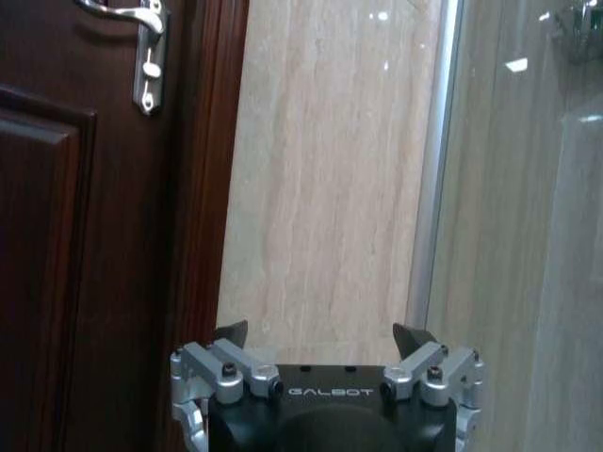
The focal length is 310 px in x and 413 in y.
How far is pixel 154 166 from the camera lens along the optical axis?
533 millimetres

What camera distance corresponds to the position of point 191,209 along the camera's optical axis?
47.0 cm

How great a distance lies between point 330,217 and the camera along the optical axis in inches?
24.60

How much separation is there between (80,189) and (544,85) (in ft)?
4.704

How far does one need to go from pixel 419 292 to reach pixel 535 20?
34.46 inches

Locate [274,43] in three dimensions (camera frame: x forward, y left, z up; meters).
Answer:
(0.534, 0.055, 0.242)

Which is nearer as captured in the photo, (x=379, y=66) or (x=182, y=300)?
(x=182, y=300)

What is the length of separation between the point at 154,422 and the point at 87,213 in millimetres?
272

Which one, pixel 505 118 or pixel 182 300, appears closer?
pixel 182 300

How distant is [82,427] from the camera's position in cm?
51.4

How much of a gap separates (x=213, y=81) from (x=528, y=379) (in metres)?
1.426

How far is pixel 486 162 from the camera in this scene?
37.14 inches

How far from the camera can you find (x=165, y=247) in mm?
506

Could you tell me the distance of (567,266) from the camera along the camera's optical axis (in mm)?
1201

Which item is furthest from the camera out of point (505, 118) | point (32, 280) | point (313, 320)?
point (505, 118)

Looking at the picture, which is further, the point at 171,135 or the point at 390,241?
the point at 390,241

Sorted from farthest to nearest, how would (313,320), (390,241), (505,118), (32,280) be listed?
(505,118) > (390,241) > (313,320) > (32,280)

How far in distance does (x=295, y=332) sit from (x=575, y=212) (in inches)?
48.97

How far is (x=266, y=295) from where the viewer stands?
560 millimetres

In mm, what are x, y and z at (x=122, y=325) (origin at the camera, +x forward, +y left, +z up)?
(528, 318, -125)

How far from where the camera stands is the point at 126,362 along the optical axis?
536 millimetres

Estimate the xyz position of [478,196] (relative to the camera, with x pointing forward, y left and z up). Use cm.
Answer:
(93.2, -52.2, 7.4)

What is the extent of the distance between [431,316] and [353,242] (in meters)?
0.295
